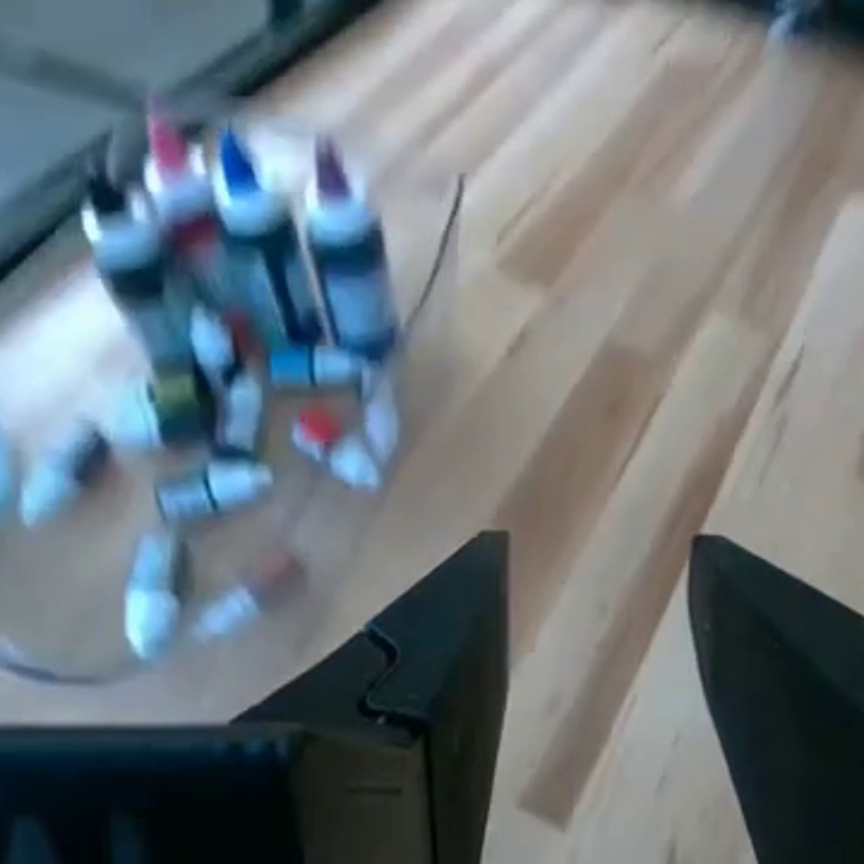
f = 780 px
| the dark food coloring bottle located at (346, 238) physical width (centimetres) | 3 |
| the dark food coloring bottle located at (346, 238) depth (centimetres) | 34 |
